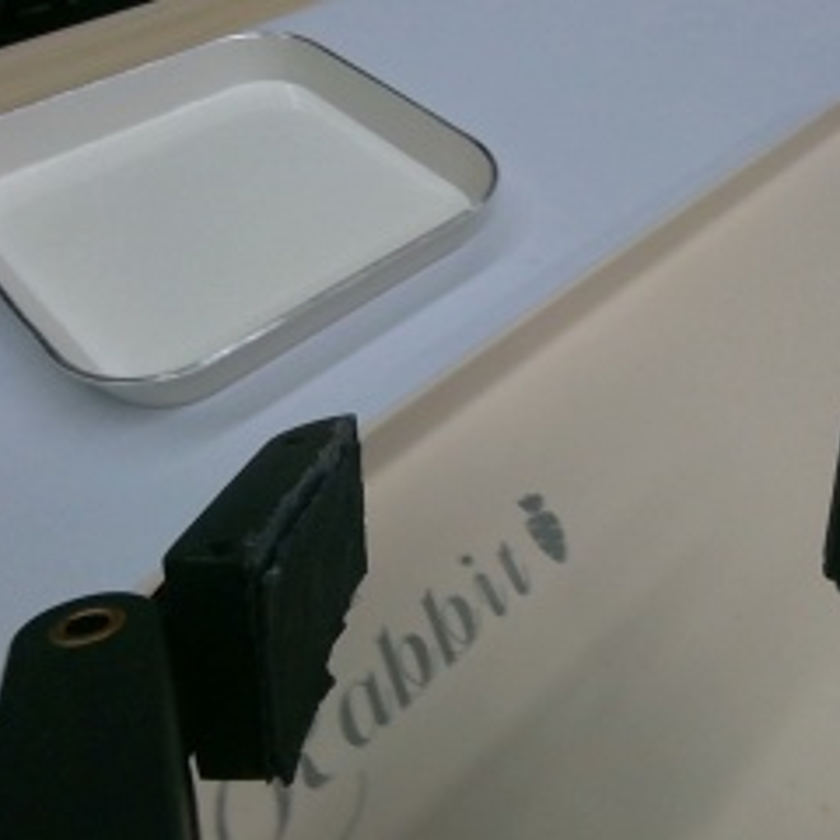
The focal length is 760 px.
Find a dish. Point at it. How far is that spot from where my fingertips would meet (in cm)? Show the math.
Where the fingertips would meet: pixel (597, 470), depth ≈ 11.4 cm
Dish: pixel (211, 211), depth ≈ 27.5 cm
Ahead = object depth − fingertip depth = 27.5 − 11.4 = 16.1 cm
Right of the fingertips ≈ -12.6 cm
Down from the fingertips ≈ -8.3 cm
Distance = √(ahead² + right² + down²) = √(16.1² + (-12.6)² + (-8.3)²) = 22.1 cm
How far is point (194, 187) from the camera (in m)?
0.28
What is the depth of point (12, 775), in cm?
4.9
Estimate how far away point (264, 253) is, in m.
0.26
